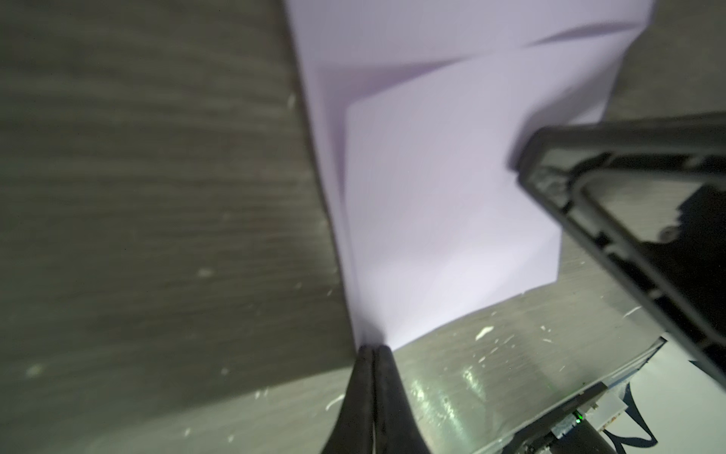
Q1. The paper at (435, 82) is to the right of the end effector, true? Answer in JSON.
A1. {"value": true}

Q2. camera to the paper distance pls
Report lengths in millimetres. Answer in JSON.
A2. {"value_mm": 55}

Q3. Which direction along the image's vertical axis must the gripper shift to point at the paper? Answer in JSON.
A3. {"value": "up"}

